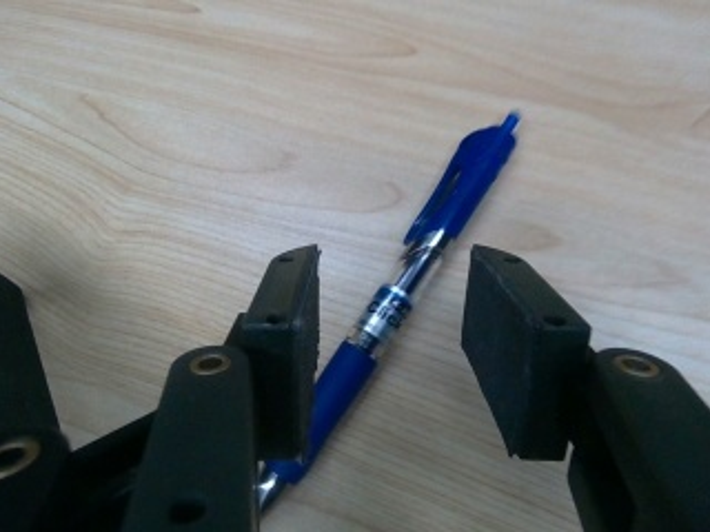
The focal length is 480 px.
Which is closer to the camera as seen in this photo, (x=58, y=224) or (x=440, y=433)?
(x=440, y=433)

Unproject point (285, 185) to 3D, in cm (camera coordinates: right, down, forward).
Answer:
(-2.5, -2.8, 16.9)

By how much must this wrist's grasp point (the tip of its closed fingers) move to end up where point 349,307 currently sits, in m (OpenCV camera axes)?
(-0.008, 0.006, 0.036)

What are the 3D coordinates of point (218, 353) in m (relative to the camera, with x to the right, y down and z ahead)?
(-0.020, 0.013, 0.072)

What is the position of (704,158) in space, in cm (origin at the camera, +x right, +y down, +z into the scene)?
(11.3, -3.5, 15.7)

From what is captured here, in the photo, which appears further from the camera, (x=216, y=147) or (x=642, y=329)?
(x=216, y=147)

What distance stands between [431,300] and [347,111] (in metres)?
0.079

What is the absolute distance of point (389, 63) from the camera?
186 mm

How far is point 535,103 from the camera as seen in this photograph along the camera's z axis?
172 mm

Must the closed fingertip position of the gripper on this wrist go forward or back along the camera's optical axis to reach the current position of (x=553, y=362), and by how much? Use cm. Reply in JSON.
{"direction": "back", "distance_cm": 3.8}

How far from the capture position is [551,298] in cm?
8.2

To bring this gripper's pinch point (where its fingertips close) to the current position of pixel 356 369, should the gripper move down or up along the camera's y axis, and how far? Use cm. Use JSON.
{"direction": "down", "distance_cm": 2.2}

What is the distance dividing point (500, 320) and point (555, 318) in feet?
0.042

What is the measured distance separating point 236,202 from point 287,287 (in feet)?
0.297

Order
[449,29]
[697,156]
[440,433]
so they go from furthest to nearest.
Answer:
1. [449,29]
2. [697,156]
3. [440,433]

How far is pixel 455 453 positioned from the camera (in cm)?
13.0

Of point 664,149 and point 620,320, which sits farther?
point 664,149

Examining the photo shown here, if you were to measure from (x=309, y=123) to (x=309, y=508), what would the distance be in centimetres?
12.8

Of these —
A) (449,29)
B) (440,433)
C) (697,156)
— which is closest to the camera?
(440,433)

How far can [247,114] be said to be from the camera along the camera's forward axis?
18.3 centimetres

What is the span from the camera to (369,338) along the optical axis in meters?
0.134

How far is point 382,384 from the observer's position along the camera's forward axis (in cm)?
13.9

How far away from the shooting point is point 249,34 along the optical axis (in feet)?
0.654

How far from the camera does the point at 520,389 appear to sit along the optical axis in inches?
3.11

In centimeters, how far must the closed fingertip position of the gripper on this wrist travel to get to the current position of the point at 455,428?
4.8

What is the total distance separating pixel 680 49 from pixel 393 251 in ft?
0.425

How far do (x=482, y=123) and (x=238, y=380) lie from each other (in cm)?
13.8
